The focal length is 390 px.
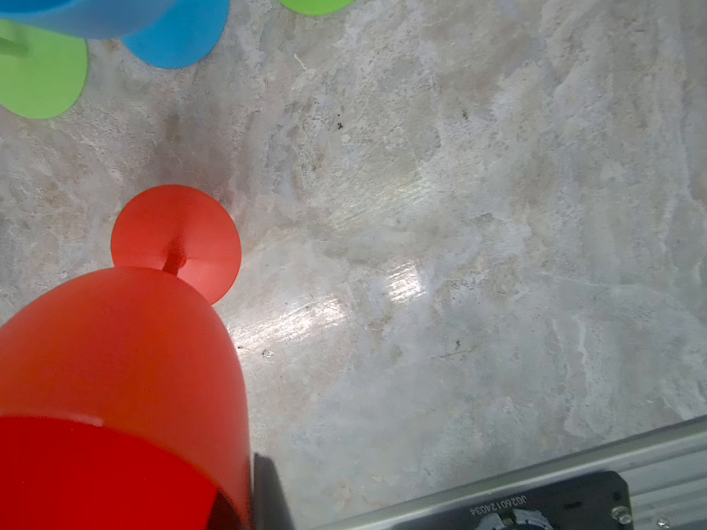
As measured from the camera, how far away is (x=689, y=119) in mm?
309

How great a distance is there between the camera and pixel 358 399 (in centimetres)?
33.6

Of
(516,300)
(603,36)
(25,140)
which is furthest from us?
(516,300)

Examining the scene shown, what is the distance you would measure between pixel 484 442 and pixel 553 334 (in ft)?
0.338

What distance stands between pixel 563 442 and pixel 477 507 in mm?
90

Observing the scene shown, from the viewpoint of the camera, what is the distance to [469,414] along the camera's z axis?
36.1cm

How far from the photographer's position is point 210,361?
8.7cm

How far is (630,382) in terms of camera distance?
0.377m

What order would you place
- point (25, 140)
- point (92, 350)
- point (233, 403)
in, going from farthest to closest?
point (25, 140), point (233, 403), point (92, 350)

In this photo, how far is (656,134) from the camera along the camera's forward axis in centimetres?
30.7

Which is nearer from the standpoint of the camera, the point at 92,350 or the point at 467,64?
the point at 92,350

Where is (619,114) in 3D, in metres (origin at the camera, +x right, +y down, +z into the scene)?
(0.158, -0.089, 0.298)

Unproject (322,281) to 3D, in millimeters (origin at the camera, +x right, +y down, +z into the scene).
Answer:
(-27, 12, 294)

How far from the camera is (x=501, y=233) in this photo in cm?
31.0

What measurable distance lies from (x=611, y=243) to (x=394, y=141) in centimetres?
17.0

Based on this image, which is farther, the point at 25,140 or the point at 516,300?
the point at 516,300

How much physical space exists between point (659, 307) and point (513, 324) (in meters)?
0.101

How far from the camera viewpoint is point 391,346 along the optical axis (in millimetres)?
325

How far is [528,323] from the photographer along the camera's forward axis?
34.1 cm

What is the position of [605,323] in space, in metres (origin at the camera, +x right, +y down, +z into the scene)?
(0.177, 0.041, 0.353)

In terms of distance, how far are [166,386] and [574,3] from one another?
303 millimetres

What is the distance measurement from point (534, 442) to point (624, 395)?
2.92 inches

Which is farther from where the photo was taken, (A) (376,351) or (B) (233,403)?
(A) (376,351)
